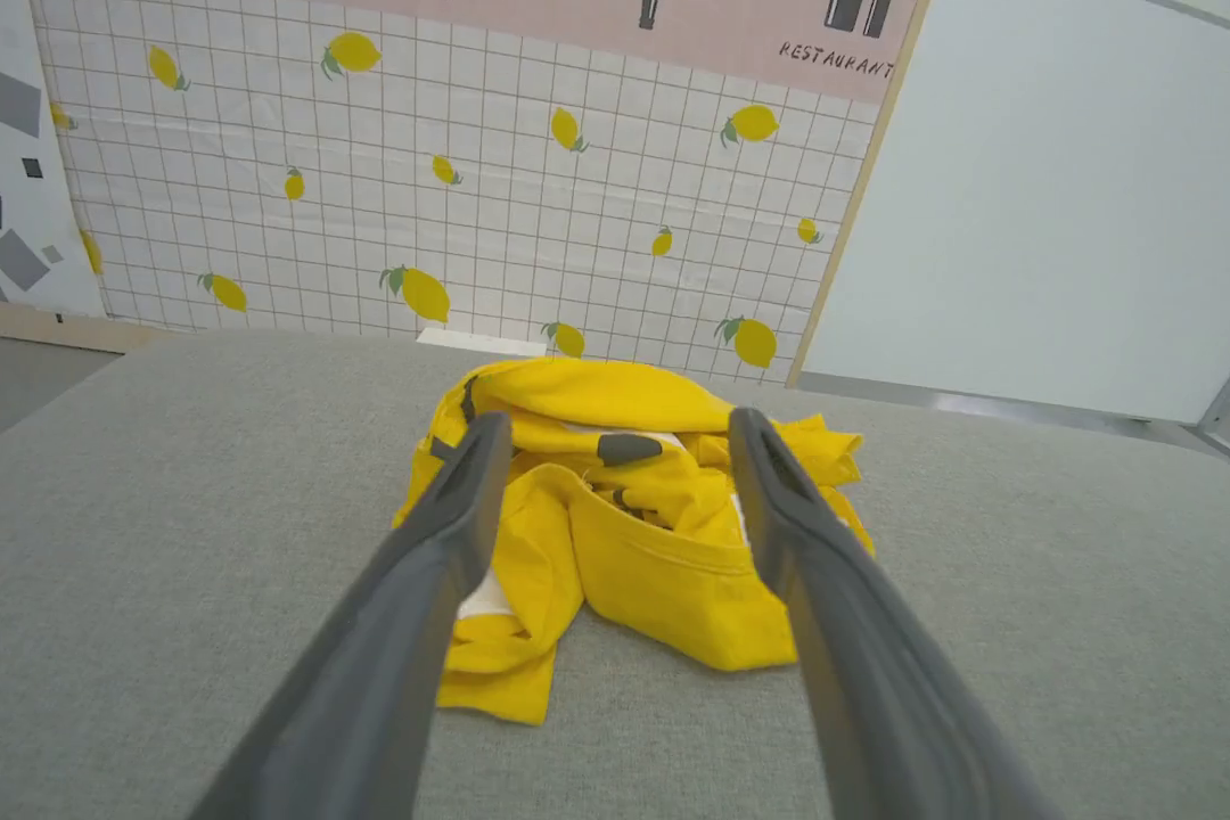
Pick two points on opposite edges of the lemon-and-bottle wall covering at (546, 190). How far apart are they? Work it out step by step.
Actual size ≈ 123.1 cm
Endpoints: (73, 190), (851, 190)
Size in pixels = 851 − 73 = 778 px
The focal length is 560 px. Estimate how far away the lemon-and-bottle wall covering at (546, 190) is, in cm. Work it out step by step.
Depth = focal length × actual size ÷ size in pixels = 560 × 123.1 ÷ 778 = 88.6 cm
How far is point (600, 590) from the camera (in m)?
0.233
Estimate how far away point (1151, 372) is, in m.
1.229
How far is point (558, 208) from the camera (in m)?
0.876
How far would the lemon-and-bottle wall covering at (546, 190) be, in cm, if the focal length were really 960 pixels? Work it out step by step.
Depth = focal length × actual size ÷ size in pixels = 960 × 123.1 ÷ 778 = 151.9 cm
